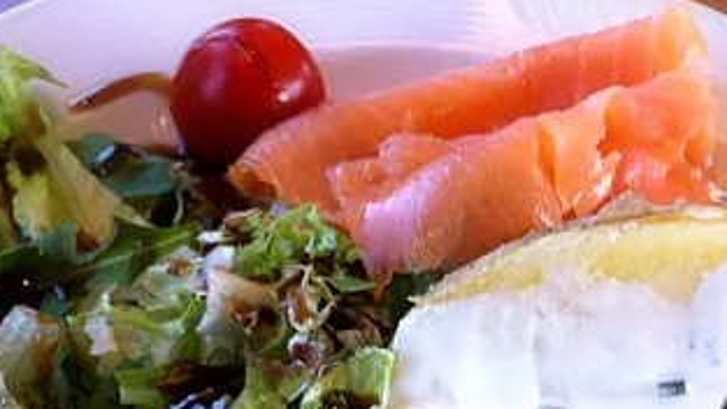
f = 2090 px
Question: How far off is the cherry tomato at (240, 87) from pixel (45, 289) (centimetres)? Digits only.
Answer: 5.5

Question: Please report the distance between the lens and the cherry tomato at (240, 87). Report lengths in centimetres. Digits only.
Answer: 40.6

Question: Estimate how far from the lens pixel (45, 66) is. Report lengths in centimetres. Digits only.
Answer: 41.6

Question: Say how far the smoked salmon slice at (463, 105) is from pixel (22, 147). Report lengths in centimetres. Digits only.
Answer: 8.6

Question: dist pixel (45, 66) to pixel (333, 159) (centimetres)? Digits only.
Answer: 6.0

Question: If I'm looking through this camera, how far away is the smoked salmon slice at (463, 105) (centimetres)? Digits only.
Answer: 41.7

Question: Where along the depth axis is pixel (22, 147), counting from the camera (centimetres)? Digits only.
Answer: 40.1

